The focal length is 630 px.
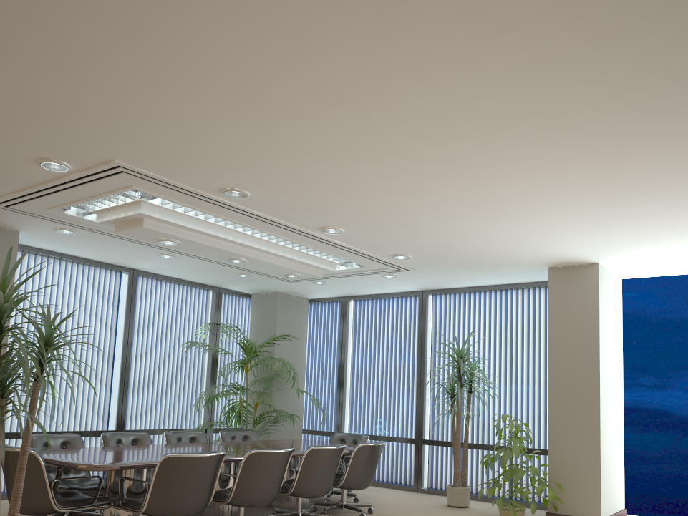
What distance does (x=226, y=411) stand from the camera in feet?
33.5

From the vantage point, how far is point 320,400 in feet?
35.1

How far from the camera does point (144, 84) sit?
364 centimetres

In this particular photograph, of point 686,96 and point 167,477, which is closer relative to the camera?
point 686,96

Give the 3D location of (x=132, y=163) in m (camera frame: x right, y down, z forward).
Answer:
(-1.60, -0.71, 4.87)

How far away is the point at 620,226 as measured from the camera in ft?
19.4

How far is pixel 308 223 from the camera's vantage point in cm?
629

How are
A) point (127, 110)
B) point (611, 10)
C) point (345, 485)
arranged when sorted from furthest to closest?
point (345, 485) > point (127, 110) > point (611, 10)

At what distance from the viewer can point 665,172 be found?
15.0ft

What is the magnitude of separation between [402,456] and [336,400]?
57.7 inches

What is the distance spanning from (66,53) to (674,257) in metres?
6.32

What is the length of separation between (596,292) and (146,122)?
17.8 feet

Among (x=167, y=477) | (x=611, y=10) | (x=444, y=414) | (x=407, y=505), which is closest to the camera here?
(x=611, y=10)

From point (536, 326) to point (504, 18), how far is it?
6.41 m

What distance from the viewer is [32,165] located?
5012mm

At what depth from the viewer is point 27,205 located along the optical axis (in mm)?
6032

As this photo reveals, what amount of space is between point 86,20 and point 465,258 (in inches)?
207

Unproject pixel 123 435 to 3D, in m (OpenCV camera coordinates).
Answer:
(-2.52, 2.02, 7.07)

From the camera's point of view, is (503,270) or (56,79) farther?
(503,270)

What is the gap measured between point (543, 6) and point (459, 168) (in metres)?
1.92

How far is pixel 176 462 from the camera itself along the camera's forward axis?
4.92m

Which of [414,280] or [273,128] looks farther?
[414,280]

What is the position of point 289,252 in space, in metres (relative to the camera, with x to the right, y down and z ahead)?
(-0.63, -0.05, 7.39)
